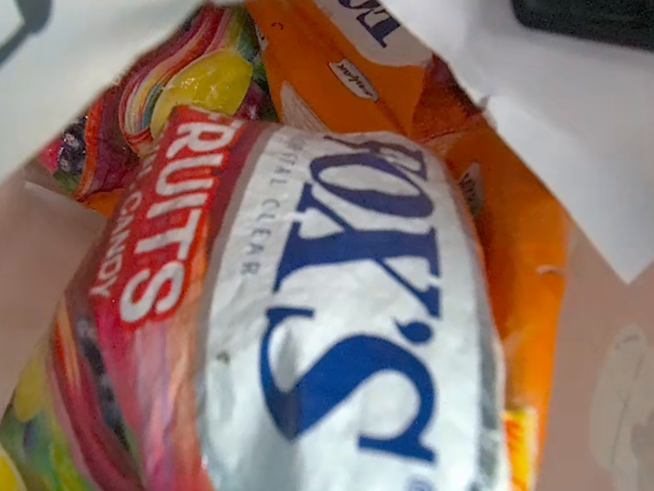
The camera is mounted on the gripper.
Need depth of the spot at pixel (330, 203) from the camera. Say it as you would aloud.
nine centimetres

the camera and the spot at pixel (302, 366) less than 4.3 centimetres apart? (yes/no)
no

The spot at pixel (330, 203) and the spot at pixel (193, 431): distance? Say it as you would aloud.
three centimetres

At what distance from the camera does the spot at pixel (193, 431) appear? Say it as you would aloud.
seven centimetres

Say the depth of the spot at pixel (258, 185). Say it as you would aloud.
nine centimetres

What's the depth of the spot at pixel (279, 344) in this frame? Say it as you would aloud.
seven centimetres

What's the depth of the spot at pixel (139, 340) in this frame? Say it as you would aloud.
eight centimetres

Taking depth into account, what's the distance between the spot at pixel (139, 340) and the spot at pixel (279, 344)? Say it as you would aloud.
two centimetres

